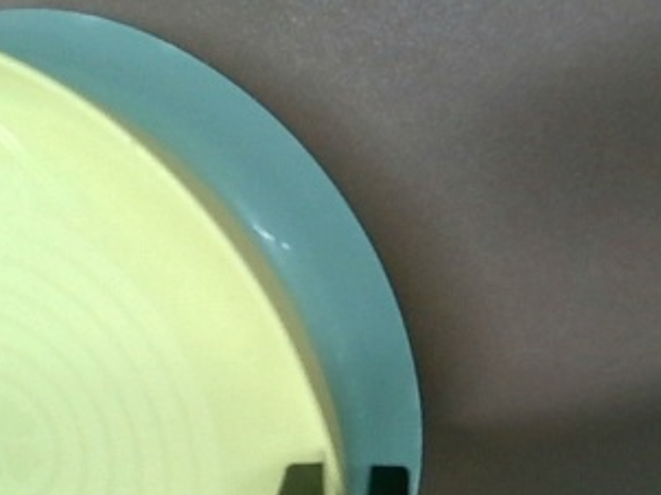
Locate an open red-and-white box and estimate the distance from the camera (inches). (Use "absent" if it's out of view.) absent
